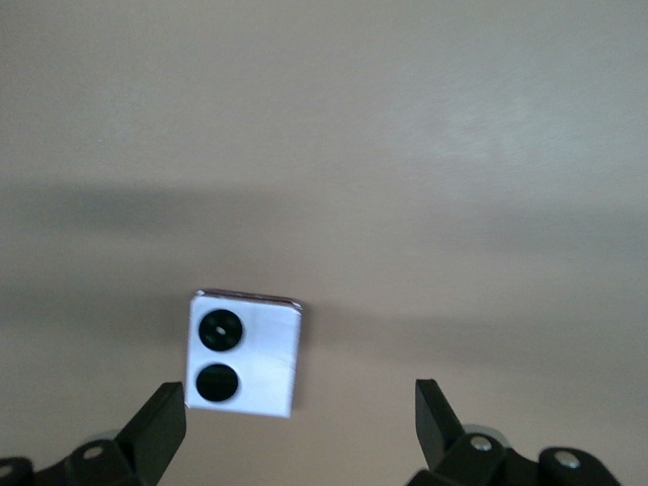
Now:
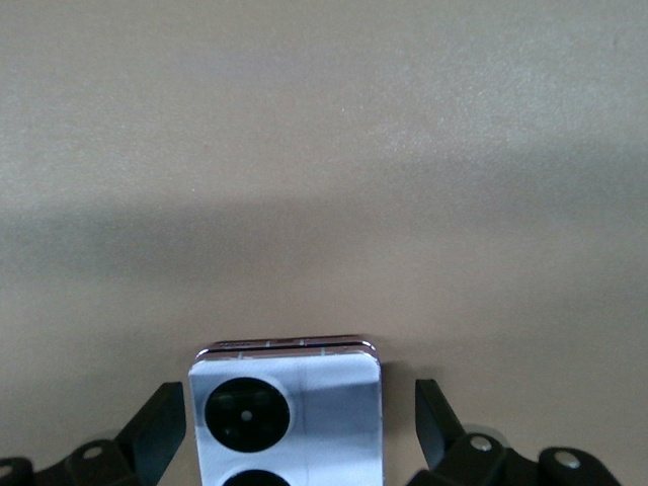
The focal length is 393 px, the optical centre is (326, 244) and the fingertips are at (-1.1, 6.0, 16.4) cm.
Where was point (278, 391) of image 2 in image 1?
[240, 320]
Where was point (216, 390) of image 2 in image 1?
[205, 313]
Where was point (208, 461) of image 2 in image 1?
[194, 353]
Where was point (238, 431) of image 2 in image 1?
[214, 339]
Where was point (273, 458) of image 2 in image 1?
[231, 357]
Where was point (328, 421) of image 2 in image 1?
[265, 342]
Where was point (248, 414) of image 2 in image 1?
[221, 330]
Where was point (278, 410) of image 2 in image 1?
[238, 331]
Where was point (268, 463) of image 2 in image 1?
[228, 360]
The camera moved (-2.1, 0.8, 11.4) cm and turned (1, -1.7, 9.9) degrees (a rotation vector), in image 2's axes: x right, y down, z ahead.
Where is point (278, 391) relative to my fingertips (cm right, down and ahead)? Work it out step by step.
Same point in image 1: (240, 320)
Lens distortion: small
With the camera's turn undone = (240, 320) rotated by (-1, 1.7, -9.9) degrees = (267, 339)
Parallax in y = 339 - 391 = -52 px
Pixels from centre = 339 - 244 = 95 px
Depth = (focal length × move down - pixels from centre × move ahead) / parallax = (393 × 0.8 - 95 × 11.4) / (-52) = (314.4 - 1083) / (-52) = -768.6 / (-52) = 14.8 cm
Right of the camera = (x - centre x) × depth / focal length = (278 - 326) × 14.8 / 393 = -1.8 cm
Down from the camera = (y - centre y) × depth / focal length = (391 - 244) × 14.8 / 393 = 5.5 cm
Offset = (right, down, depth) - fingertips = (-1.8, 5.5, 14.8) - (-1.1, 6.0, 16.4) = (-0.7, -0.5, -1.6) cm
Would closing now pinch that exact spot? yes
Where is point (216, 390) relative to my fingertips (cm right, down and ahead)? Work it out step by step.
Same point in image 1: (205, 313)
Lens distortion: small
With the camera's turn undone = (205, 313) rotated by (-1, 1.7, -9.9) degrees = (231, 338)
Parallax in y = 338 - 390 = -52 px
Pixels from centre = 338 - 244 = 94 px
Depth = (focal length × move down - pixels from centre × move ahead) / parallax = (393 × 0.8 - 94 × 11.4) / (-52) = (314.4 - 1071.6) / (-52) = -757.2 / (-52) = 14.6 cm
Right of the camera = (x - centre x) × depth / focal length = (216 - 326) × 14.6 / 393 = -4.1 cm
Down from the camera = (y - centre y) × depth / focal length = (390 - 244) × 14.6 / 393 = 5.4 cm
Offset = (right, down, depth) - fingertips = (-4.1, 5.4, 14.6) - (-1.1, 6.0, 16.4) = (-3.0, -0.6, -1.8) cm
Would closing now pinch that exact spot? maybe
